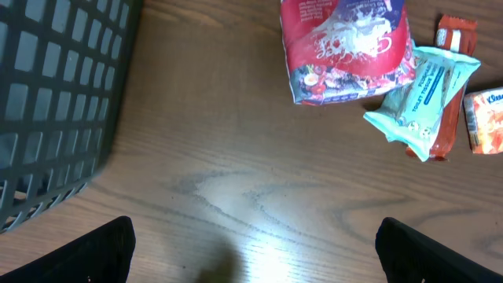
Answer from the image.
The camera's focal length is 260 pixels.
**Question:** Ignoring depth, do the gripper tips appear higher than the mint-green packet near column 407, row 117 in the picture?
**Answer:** no

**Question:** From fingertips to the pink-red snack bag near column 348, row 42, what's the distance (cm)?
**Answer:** 23.8 cm

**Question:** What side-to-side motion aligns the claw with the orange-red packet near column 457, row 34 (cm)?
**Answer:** right: 24.1 cm

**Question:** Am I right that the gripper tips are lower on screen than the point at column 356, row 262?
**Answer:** no

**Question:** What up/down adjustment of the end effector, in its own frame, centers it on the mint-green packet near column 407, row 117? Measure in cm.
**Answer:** down: 2.7 cm

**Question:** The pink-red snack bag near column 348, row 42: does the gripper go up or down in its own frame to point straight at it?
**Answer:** up

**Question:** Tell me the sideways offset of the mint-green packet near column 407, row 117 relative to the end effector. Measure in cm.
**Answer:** right: 17.1 cm

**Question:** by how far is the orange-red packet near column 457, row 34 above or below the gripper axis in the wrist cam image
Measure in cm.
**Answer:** up: 5.5 cm

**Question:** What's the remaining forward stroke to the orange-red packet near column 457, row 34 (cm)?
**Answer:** 25.5 cm

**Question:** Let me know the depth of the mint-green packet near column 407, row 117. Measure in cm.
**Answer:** 28.0 cm

